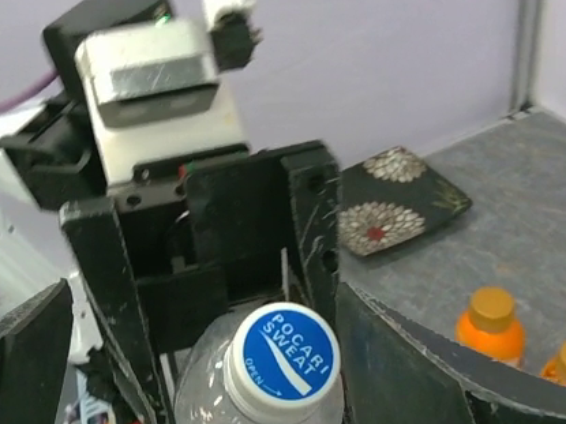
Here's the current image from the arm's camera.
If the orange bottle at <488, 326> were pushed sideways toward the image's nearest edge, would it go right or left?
Right

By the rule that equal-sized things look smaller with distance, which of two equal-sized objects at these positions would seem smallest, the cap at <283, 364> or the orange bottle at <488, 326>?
The orange bottle

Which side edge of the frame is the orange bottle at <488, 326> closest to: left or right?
Right

